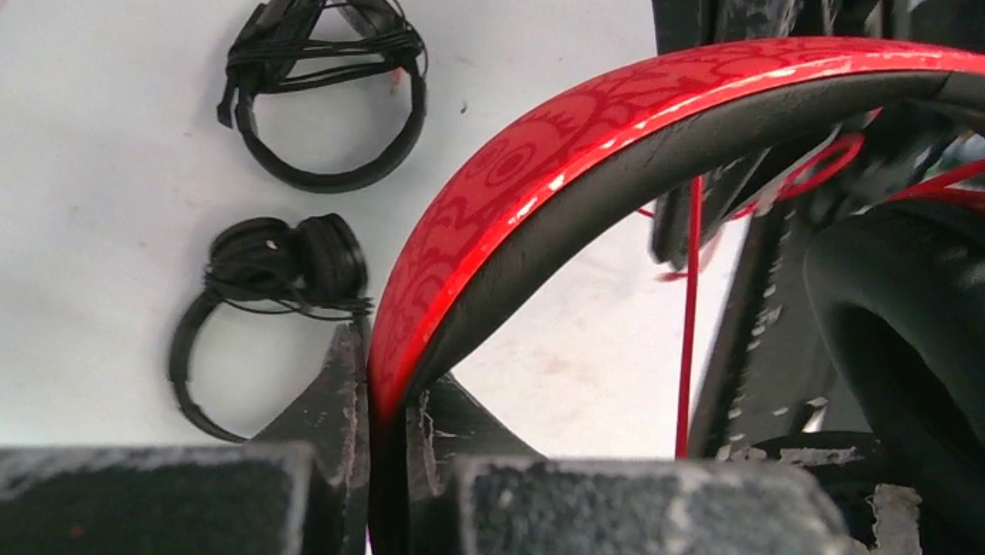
Not the length, the width: how wide is the black headphones at (275, 43)?
A: 263 millimeters B: 408 millimeters C: 170 millimeters
Answer:
C: 170 millimeters
Please tell me the depth of the black headphones at (275, 43) as seen from the camera.
A: 126 millimeters B: 247 millimeters C: 486 millimeters
Answer:
C: 486 millimeters
Tell me the distance from the camera to the black ear cup at (370, 14).
A: 116 millimeters B: 237 millimeters C: 485 millimeters
Answer:
C: 485 millimeters
